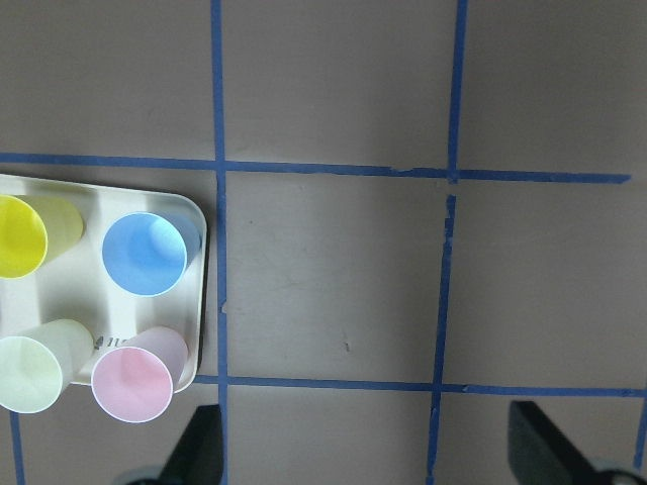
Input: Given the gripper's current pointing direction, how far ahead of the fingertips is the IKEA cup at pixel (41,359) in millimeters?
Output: Projected onto the approach axis, the distance from the fingertips to the IKEA cup at pixel (41,359) comes to 281 mm.
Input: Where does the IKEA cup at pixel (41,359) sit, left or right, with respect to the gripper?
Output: With respect to the fingers, the IKEA cup at pixel (41,359) is located on the left.
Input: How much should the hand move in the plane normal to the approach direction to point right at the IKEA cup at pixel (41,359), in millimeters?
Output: The in-plane displacement from the gripper axis to the IKEA cup at pixel (41,359) amounts to 286 mm to the left and 83 mm down.
